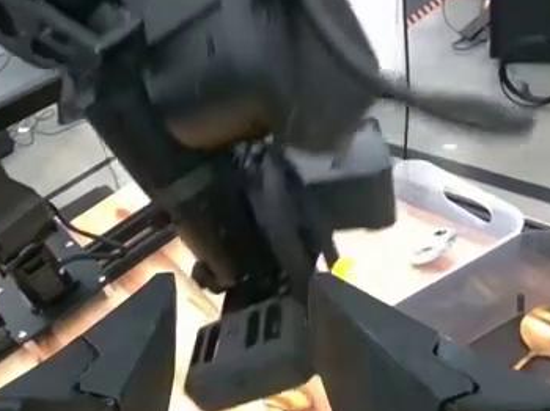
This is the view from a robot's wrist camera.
Query: What is the remaining forward travel for the fingers to reach the gold spoon at 549,325?
Result: 9.1 inches.
Query: What's the tool-frame vertical offset between the gripper's line and the gold spoon at 549,325?
Result: 6.5 inches down.
Query: Looking at the image, how far left or right of the fingertips is the gold spoon at 549,325?
Result: 9.9 inches to the right.
